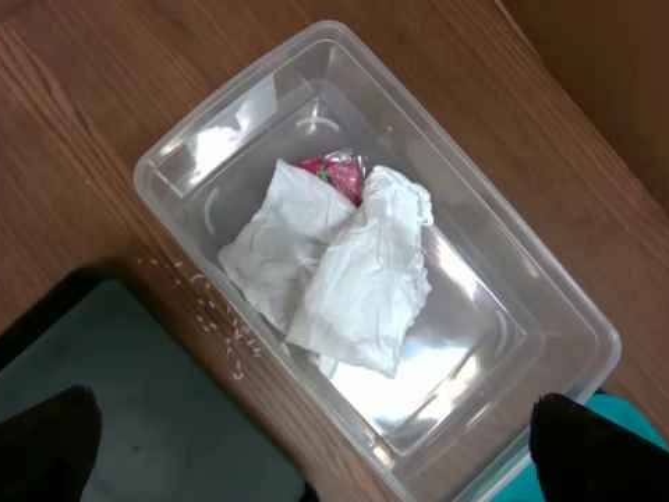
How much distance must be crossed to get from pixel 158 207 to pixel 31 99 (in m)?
0.211

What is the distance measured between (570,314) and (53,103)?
0.461 metres

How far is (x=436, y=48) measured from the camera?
1.443ft

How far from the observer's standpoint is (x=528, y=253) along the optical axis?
329 millimetres

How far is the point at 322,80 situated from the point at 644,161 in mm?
314

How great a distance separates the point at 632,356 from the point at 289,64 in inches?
15.77

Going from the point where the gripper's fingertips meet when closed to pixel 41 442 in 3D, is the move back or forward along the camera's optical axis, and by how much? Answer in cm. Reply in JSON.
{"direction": "back", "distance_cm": 2.1}

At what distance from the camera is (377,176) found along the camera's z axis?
1.219 ft

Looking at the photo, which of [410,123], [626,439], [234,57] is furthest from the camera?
[234,57]

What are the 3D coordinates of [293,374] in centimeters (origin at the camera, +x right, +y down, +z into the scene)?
(-2.9, 8.5, 31.0)

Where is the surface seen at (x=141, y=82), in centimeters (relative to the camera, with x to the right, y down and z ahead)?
(-17.4, -15.1, 40.1)

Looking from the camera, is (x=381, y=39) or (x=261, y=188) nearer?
(x=261, y=188)

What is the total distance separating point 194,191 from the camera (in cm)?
38.7

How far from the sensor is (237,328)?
15.24 inches

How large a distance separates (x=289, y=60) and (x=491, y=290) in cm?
26.0

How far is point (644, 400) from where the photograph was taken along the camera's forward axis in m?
0.425

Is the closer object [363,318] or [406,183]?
[363,318]

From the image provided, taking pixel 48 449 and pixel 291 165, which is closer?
pixel 48 449

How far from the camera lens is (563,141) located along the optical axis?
0.444 m

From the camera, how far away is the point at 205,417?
374 mm

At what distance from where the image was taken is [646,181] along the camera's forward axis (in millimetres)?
447

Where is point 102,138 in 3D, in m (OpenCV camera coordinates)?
(-0.205, -0.099, 0.391)

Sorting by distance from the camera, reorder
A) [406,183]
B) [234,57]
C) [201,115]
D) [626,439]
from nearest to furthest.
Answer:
[626,439] → [201,115] → [406,183] → [234,57]

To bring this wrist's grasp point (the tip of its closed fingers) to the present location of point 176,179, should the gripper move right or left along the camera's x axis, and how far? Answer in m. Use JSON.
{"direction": "left", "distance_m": 0.114}

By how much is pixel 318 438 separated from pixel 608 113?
402 millimetres

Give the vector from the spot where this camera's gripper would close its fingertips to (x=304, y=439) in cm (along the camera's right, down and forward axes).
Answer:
(-2.2, 12.7, 28.9)

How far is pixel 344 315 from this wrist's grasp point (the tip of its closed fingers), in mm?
245
